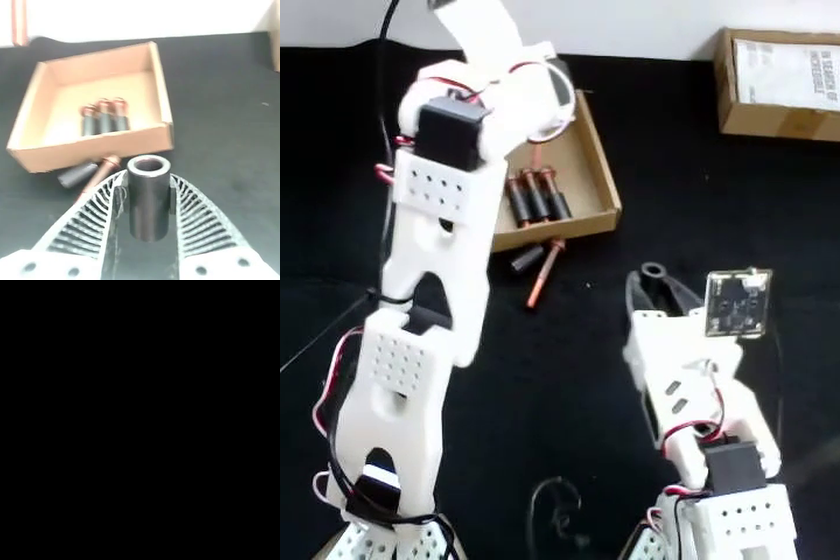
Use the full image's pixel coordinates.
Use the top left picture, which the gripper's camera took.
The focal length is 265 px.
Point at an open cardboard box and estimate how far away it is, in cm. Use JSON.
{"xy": [99, 146], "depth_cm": 25.5}
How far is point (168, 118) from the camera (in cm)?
25.0
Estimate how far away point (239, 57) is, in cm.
36.6
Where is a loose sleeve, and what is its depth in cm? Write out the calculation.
Pixel: (78, 174)
Edge pixels: (60, 182), (98, 167)
Size in pixels = sqrt((98 - 60)^2 + (182 - 167)^2) = 41 px
Actual size: about 3.8 cm
Depth = focal length * actual size / size in pixels = 265 * 3.8 / 41 = 24.6 cm
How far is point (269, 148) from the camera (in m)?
0.258
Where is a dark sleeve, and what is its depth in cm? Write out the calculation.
Pixel: (148, 201)
Edge pixels: (148, 154), (148, 241)
Size in pixels = 241 - 154 = 87 px
Actual size: about 4.2 cm
Depth = focal length * actual size / size in pixels = 265 * 4.2 / 87 = 12.8 cm
